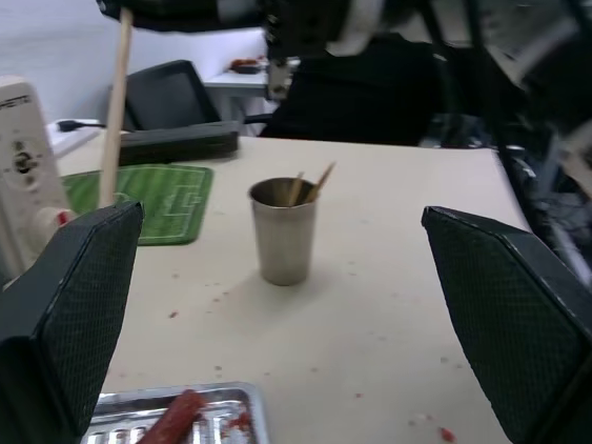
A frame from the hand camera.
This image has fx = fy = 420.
Q: Determine the physical width of the cup located at 284,229. Answer in a sentence.
A: The physical width of the cup located at 284,229 comes out to 5.1 cm.
Q: Which of these two is further from the camera: the cup located at 284,229, the wooden skewer located at 116,108? Answer in a sentence.
A: Of the cup located at 284,229 and the wooden skewer located at 116,108, the one sitting further away is the cup.
Q: What's the physical length of the cup located at 284,229? Answer in a sentence.
A: The length of the cup located at 284,229 is about 9.9 cm.
Q: In the actual world, the cup located at 284,229 is how far from the wooden skewer located at 116,108? Answer in a sentence.
A: The vector from the cup located at 284,229 to the wooden skewer located at 116,108 has a length of 20.2 cm.
